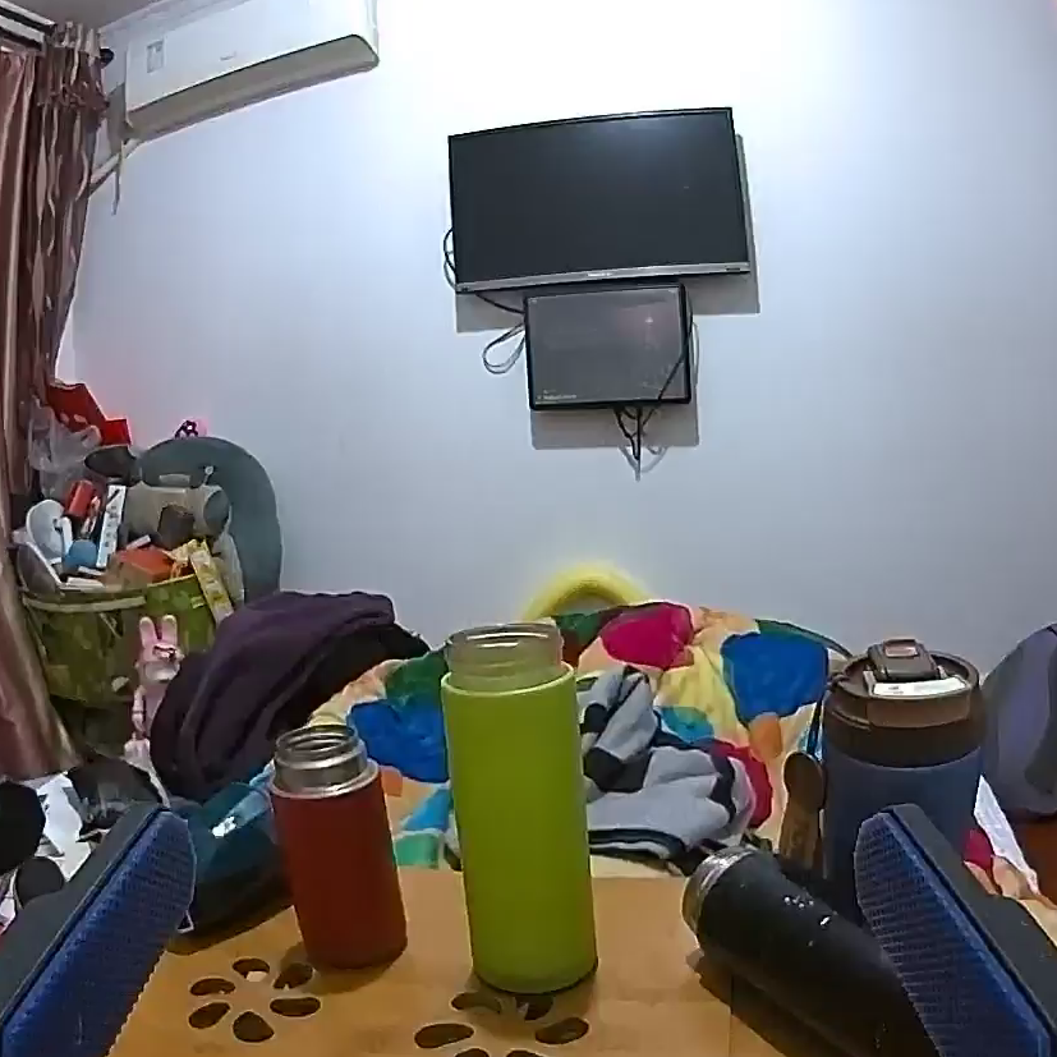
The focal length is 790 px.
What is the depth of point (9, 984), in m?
0.069
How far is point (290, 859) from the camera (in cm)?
38.6
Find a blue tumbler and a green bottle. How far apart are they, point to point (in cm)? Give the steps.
Blue tumbler: at (901, 716), depth ≈ 31.1 cm
Green bottle: at (510, 699), depth ≈ 33.8 cm
Difference across the image ≈ 16.9 cm
Depth difference = 33.8 − 31.1 = 2.7 cm
Distance = √(difference across the image² + depth difference²) = √(16.9² + 2.7²) = 17.1 cm
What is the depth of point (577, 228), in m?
1.808
